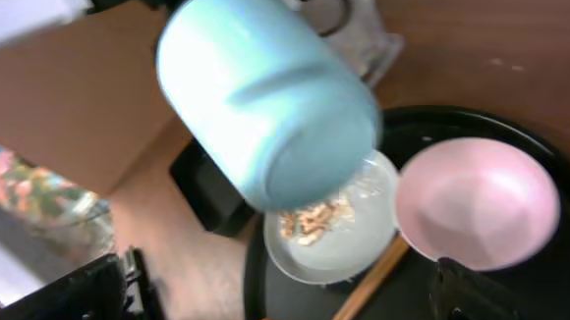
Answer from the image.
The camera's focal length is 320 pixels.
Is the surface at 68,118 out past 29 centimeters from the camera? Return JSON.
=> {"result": true}
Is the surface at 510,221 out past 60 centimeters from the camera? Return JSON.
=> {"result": false}
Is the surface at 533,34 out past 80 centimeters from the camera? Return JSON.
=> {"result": false}
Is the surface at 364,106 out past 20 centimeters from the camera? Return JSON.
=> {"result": false}
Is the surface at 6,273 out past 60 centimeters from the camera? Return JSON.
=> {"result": false}
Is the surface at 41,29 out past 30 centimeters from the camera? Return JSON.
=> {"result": false}
